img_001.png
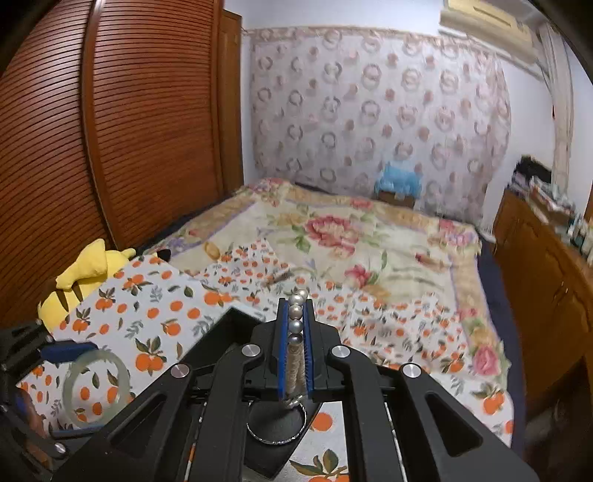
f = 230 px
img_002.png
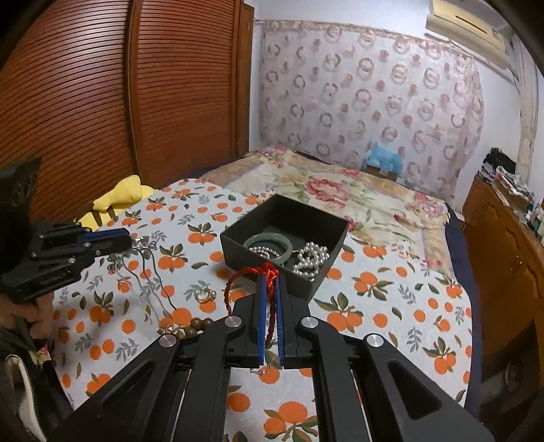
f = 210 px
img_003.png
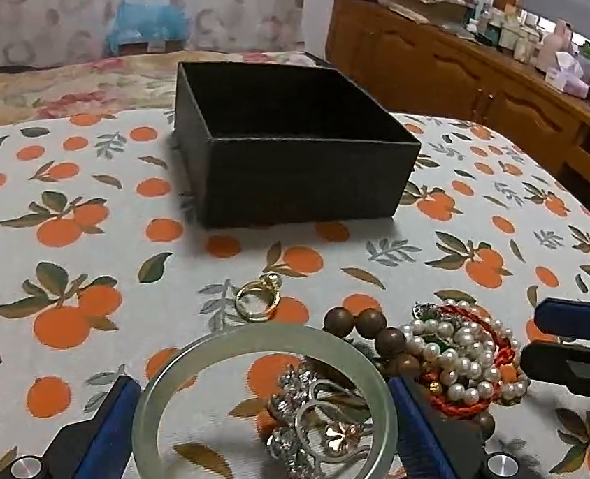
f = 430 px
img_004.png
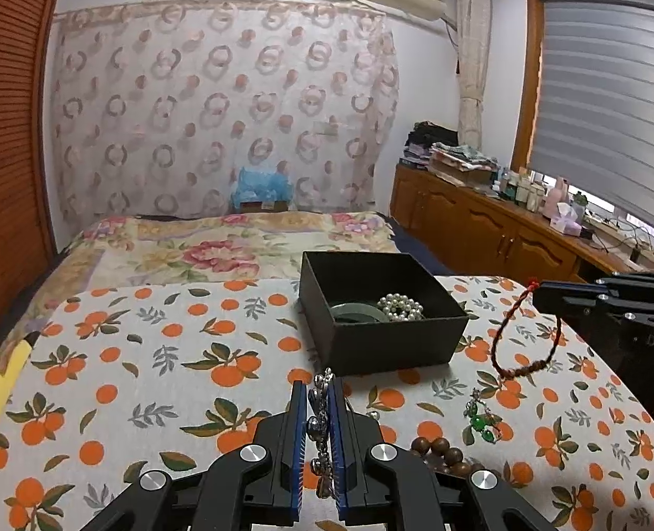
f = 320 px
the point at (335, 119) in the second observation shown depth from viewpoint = 178 centimeters
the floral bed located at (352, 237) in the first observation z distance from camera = 99 centimeters
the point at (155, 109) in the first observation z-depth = 69 centimeters
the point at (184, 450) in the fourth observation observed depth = 18 centimeters
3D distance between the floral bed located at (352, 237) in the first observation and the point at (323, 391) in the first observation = 96 centimeters
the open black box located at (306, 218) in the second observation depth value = 32 centimeters
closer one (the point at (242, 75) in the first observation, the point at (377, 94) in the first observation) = The point at (377, 94) in the first observation
